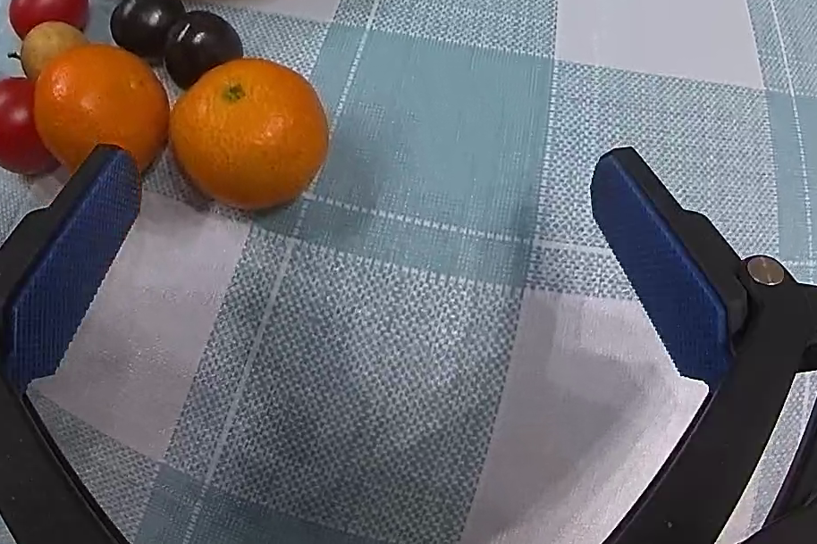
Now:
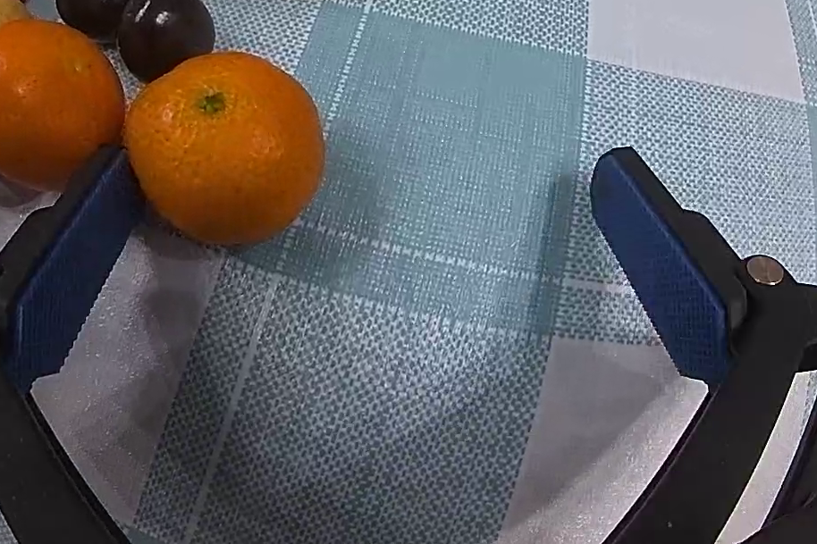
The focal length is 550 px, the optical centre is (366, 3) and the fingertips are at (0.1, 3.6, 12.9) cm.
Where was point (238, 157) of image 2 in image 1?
[258, 139]
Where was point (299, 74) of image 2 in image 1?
[311, 79]
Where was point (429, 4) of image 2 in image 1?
[419, 22]
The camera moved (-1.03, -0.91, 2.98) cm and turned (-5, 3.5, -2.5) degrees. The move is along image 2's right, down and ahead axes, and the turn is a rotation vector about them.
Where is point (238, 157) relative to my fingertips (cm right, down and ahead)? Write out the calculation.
In image 1: (258, 139)
Lens distortion: small
Corrected for the turn = (258, 139) rotated by (5, -3.5, 2.5) degrees = (220, 85)
Disparity in y = 85 - 157 = -72 px
Pixels from centre = 85 - 3 = 82 px
Depth = (focal length * move down - pixels from centre * move ahead) / disparity = (550 * (-0.91) - 82 * 2.98) / (-72) = (-500.5 - 244.36) / (-72) = -744.86 / (-72) = 10.3 cm
Right of the camera ~ -2.5 cm
Down from the camera ~ 3.0 cm
From the fingertips = (right, down, depth) - fingertips = (-2.5, 3.0, 10.3) - (0.1, 3.6, 12.9) = (-2.6, -0.6, -2.6) cm
Between the fingers? maybe
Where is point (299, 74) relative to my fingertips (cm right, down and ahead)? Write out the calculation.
In image 1: (311, 79)
Lens distortion: small
Corrected for the turn = (311, 79) rotated by (5, -3.5, 2.5) degrees = (275, 28)
Disparity in y = 28 - 74 = -46 px
Pixels from centre = 28 - 3 = 25 px
Depth = (focal length * move down - pixels from centre * move ahead) / disparity = (550 * (-0.91) - 25 * 2.98) / (-46) = (-500.5 - 74.5) / (-46) = -575 / (-46) = 12.5 cm
Right of the camera = (x - centre x) * depth / focal length = (299 - 366) * 12.5 / 550 = -1.5 cm
Down from the camera = (y - centre y) * depth / focal length = (74 - 3) * 12.5 / 550 = 1.6 cm
From the fingertips = (right, down, depth) - fingertips = (-1.5, 1.6, 12.5) - (0.1, 3.6, 12.9) = (-1.6, -2.0, -0.4) cm
Between the fingers? no
